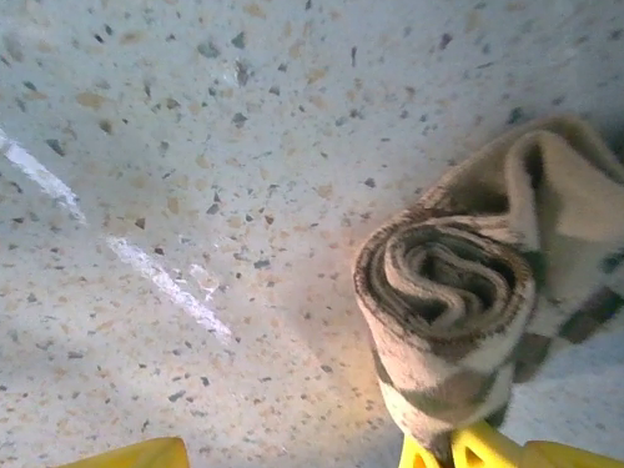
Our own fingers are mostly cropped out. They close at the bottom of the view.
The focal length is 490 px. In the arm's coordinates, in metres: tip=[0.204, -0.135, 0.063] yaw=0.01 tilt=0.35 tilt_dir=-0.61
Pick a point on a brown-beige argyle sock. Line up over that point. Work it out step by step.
Brown-beige argyle sock: pixel (549, 243)
Going straight down, the gripper lands at: (295, 288)
Error right in the picture ~ 0.062 m
Error up in the picture ~ 0.016 m
Picture right, in the arm's axes = (cos(yaw), sin(yaw)) = (cos(0.01), sin(0.01)) = (1.000, 0.010)
Picture up, in the arm's axes = (-sin(yaw), cos(yaw)) = (-0.010, 1.000)
Move = error right * picture right + error up * picture up = 0.062 * (1.000, 0.010) + 0.016 * (-0.010, 1.000) = (0.062, 0.017) m
New position = tip + move = (0.204, -0.135) + (0.062, 0.017) = (0.266, -0.118) m
Distance to move = sqrt(0.062**2 + 0.017**2) = 0.064 m
Lined up already (within 0.02 m)? 0.064 >= 0.02, so no
